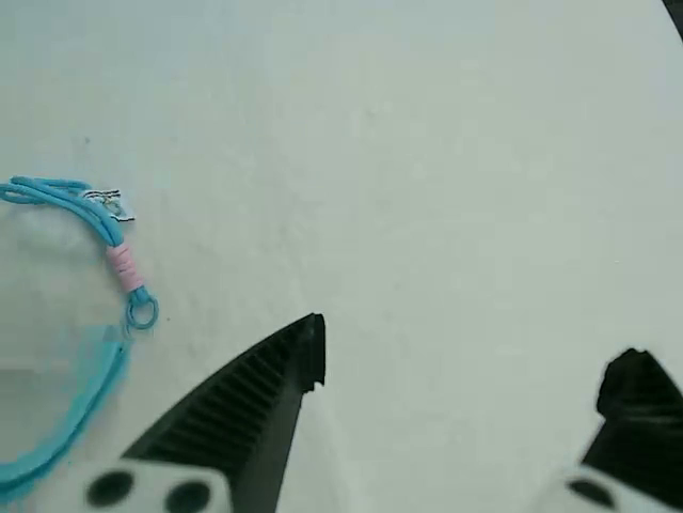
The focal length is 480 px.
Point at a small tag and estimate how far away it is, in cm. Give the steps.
Position in the image: (110, 200)
Endpoints: (95, 190), (134, 216)
Size in the image = √((134 - 95)² + (216 - 190)²) = 47 px
Real size ≈ 3.2 cm
Distance from the camera = focal length × real size / size in the image = 480 × 3.2 / 47 = 32.7 cm
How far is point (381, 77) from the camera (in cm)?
36.6
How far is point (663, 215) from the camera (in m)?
0.363
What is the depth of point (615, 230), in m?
0.357
